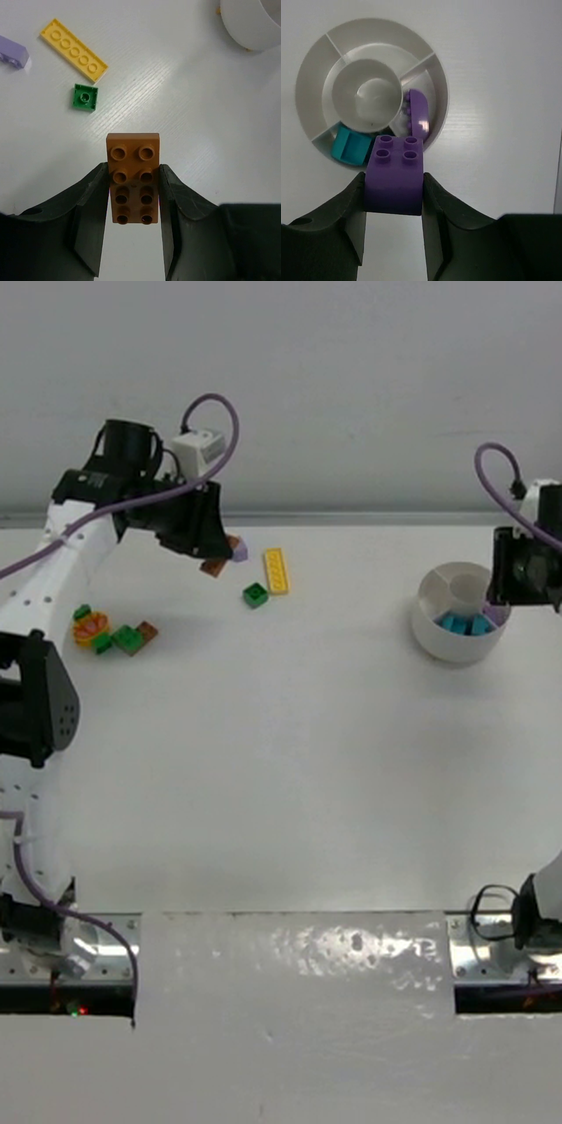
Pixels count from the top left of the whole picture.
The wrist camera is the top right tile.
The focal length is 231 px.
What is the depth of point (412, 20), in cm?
29.8
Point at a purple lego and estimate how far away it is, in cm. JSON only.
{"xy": [395, 160], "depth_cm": 13.4}
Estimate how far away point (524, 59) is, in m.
0.300
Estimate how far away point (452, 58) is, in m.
0.302
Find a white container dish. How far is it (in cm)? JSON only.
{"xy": [312, 76], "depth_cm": 24.6}
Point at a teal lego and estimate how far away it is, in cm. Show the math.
Pixel: (351, 147)
Endpoints: (333, 141), (367, 152)
Span in pixels = sqrt((367 - 333)^2 + (152 - 141)^2) = 36 px
Actual span ≈ 3.6 cm
Distance from the camera = focal length * actual span / span in pixels = 231 * 3.6 / 36 = 23.1 cm
